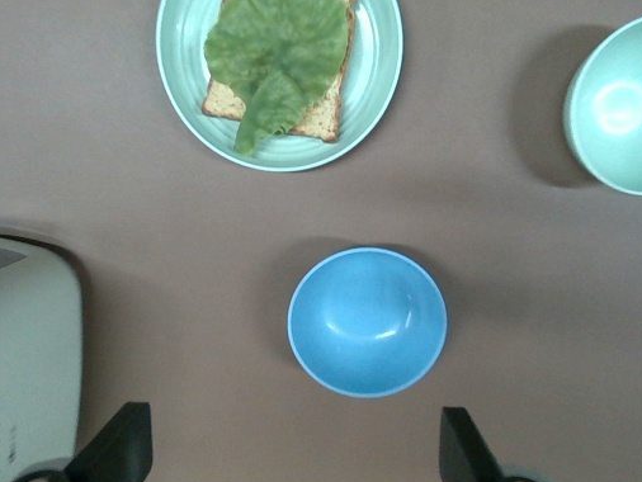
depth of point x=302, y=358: 43 centimetres
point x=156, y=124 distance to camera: 44 centimetres
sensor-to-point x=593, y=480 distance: 50 centimetres
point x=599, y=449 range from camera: 49 centimetres
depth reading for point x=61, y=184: 46 centimetres
